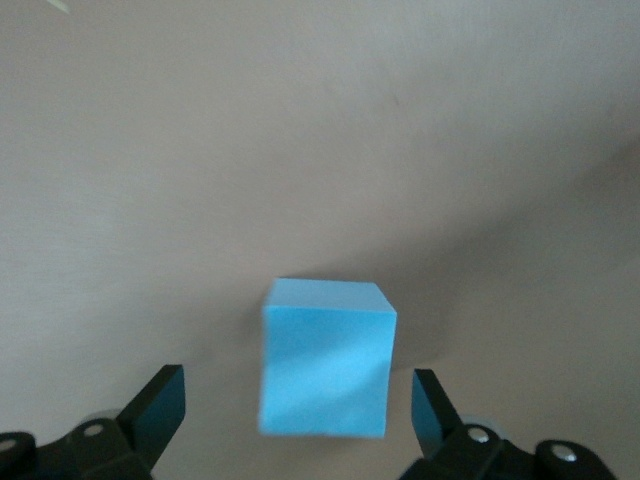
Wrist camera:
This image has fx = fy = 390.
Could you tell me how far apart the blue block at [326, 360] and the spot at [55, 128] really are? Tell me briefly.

It comes to 7.5 inches.

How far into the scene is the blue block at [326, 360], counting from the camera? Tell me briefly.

It's roughly 6.6 inches from the lens.

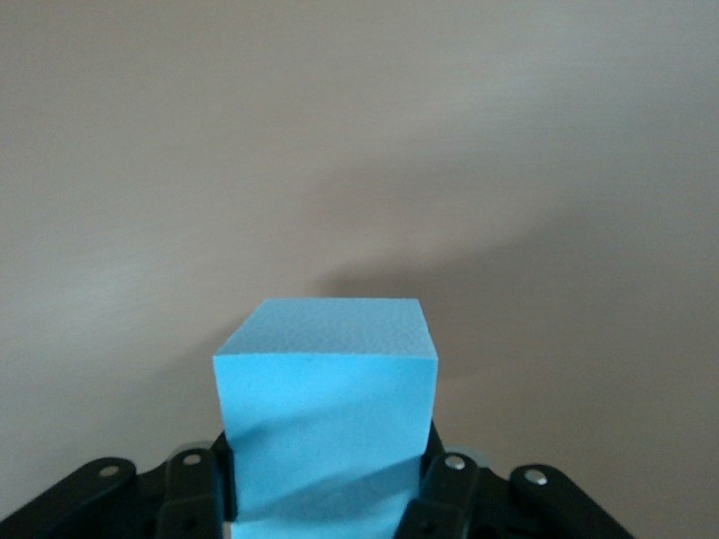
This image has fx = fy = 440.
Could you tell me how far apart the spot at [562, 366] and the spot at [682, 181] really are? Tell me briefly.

It comes to 4.5 inches.

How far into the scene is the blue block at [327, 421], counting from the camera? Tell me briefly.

It's roughly 4.6 inches from the lens.

